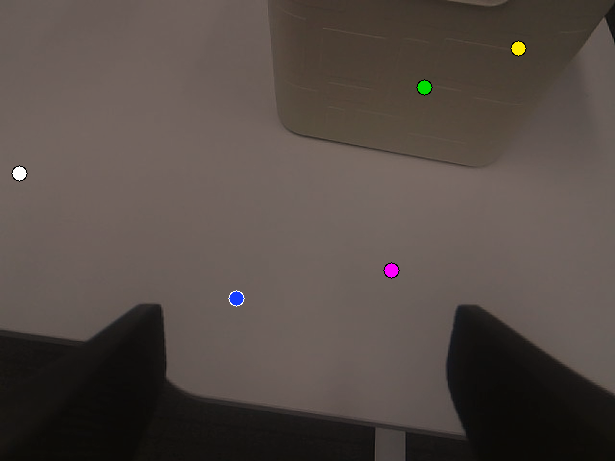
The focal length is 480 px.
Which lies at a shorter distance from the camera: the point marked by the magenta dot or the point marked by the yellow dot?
The point marked by the yellow dot.
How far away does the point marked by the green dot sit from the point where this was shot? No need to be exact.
40 centimetres.
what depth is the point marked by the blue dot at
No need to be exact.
38 centimetres.
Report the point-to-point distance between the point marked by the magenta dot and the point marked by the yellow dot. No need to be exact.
19 centimetres.
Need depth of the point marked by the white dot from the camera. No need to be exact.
44 centimetres.
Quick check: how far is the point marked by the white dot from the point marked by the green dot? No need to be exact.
36 centimetres.
